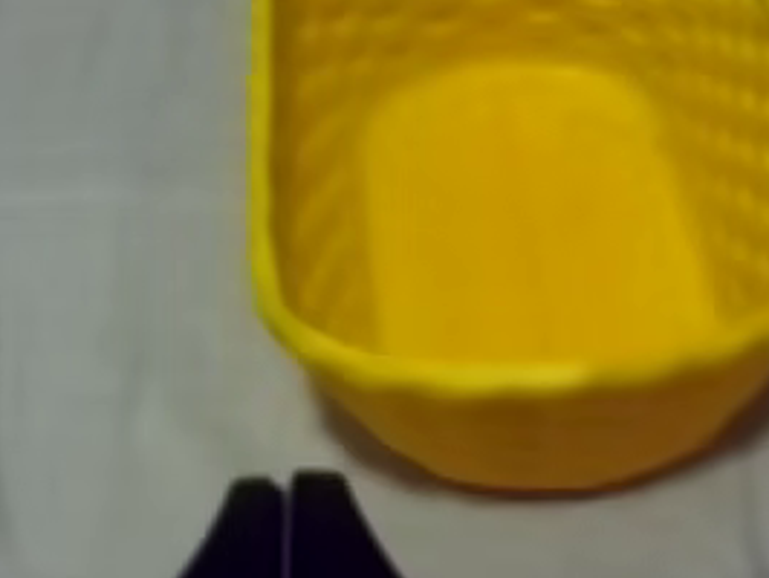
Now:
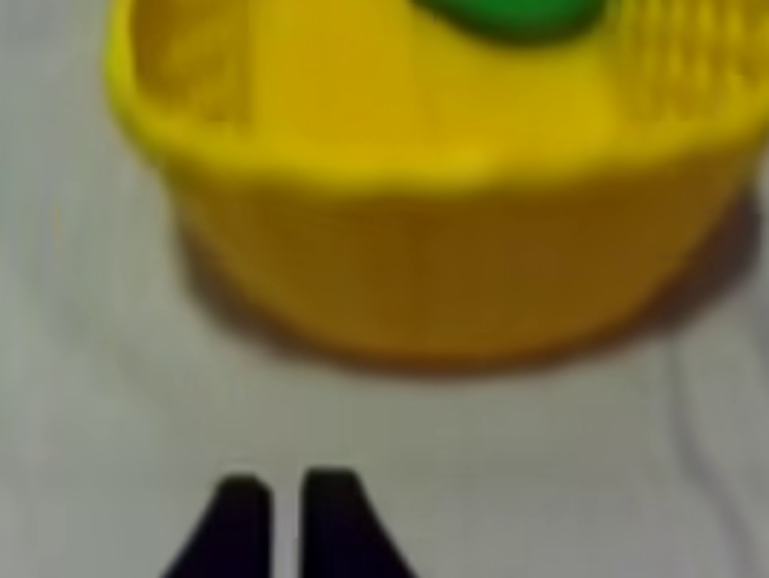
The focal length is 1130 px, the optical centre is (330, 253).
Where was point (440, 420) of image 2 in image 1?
[547, 537]
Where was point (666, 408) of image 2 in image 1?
[739, 518]
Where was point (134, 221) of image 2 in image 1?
[271, 359]
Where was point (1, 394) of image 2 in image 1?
[166, 525]
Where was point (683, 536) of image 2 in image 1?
out of view
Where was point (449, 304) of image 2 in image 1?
[552, 459]
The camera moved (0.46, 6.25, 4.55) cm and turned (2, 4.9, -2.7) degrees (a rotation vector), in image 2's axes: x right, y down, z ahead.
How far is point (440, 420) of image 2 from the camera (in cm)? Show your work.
Same point in image 1: (547, 537)
Lens distortion: too large to triangulate
Depth ≈ 32.0 cm
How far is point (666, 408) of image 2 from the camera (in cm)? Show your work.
Same point in image 1: (739, 518)
Lens distortion: too large to triangulate
Depth ≈ 31.8 cm
